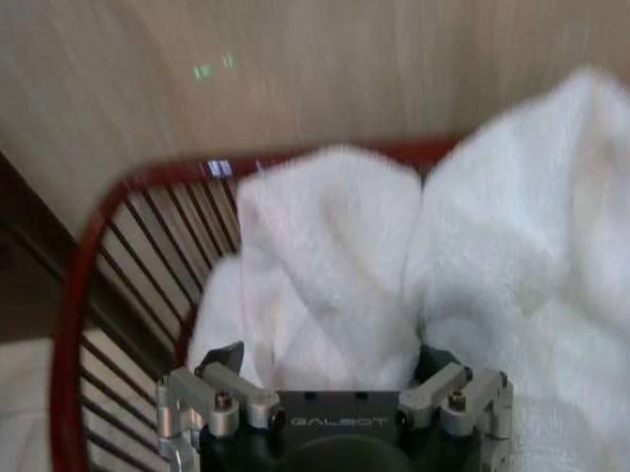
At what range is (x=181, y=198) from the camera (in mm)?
291

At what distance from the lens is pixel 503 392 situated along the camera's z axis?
148mm

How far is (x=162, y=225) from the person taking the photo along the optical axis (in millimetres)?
309

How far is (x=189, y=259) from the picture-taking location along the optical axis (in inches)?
13.22

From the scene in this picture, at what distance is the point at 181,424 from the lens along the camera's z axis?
5.75 inches

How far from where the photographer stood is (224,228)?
1.014 feet

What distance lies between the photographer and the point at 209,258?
0.333m
